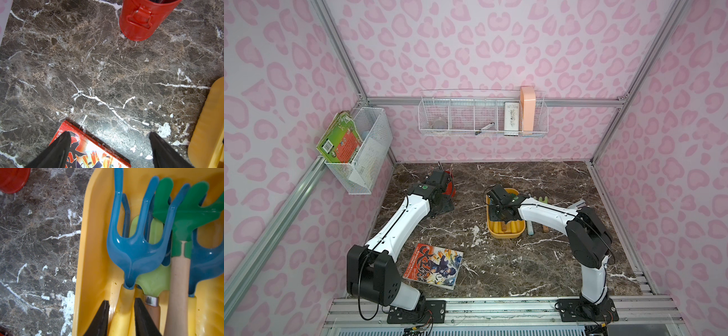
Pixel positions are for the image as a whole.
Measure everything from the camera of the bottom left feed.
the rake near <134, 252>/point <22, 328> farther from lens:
point <22, 328>
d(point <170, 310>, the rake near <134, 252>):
64 millimeters
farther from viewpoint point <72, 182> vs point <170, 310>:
point <72, 182>
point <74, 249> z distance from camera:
167 millimeters
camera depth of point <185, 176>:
91 millimeters
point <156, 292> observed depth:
103 millimeters
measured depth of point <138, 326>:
73 millimeters
